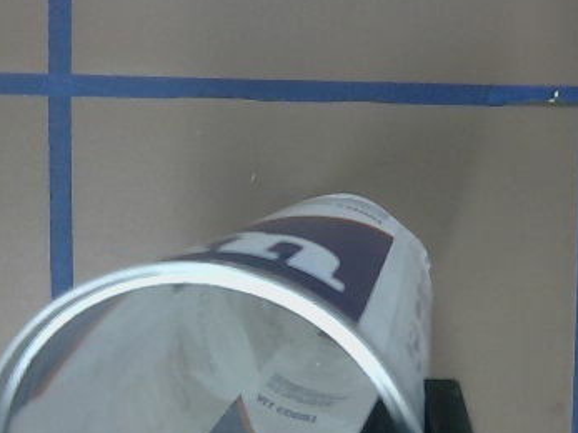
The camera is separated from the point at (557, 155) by 0.353 metres.
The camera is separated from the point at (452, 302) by 0.355 metres.
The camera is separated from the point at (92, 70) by 0.358 metres.
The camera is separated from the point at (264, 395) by 0.235 metres.
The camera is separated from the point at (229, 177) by 0.357 metres.
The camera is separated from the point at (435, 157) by 0.355 metres.
